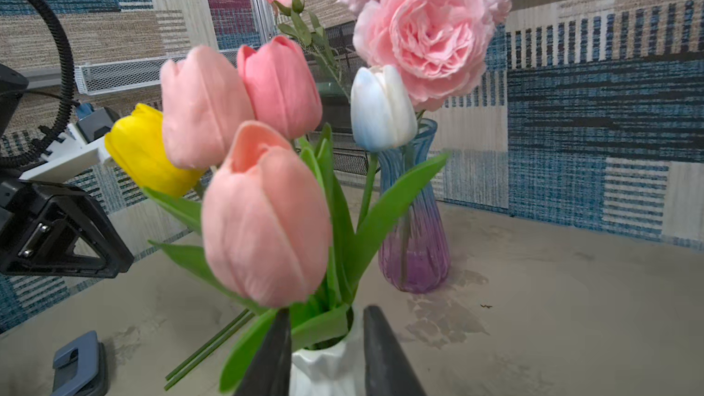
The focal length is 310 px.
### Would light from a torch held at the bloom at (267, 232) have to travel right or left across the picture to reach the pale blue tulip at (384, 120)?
right

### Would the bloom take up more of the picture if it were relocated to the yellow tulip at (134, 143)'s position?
no

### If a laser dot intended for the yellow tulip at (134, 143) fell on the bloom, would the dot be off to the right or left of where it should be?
right

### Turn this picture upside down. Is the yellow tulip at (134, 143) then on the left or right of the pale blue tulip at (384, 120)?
right

